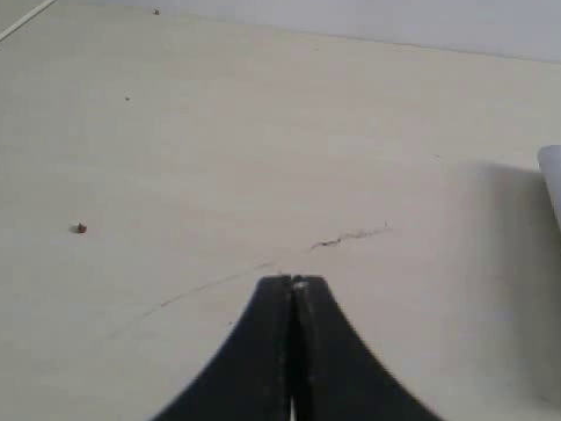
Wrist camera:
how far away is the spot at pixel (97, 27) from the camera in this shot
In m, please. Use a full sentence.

The estimated depth of the spot at pixel (97, 27) from the camera is 0.632 m.

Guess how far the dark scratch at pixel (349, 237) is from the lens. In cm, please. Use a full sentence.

The camera is separated from the dark scratch at pixel (349, 237) by 39.2 cm.

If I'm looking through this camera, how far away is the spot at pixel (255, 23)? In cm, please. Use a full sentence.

From where the picture was taken, the spot at pixel (255, 23) is about 66.3 cm away.

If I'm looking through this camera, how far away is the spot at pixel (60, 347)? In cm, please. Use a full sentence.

Relative to the camera, the spot at pixel (60, 347) sits at a depth of 31.4 cm.

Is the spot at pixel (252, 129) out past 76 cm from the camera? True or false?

false

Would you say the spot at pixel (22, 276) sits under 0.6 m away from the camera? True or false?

true

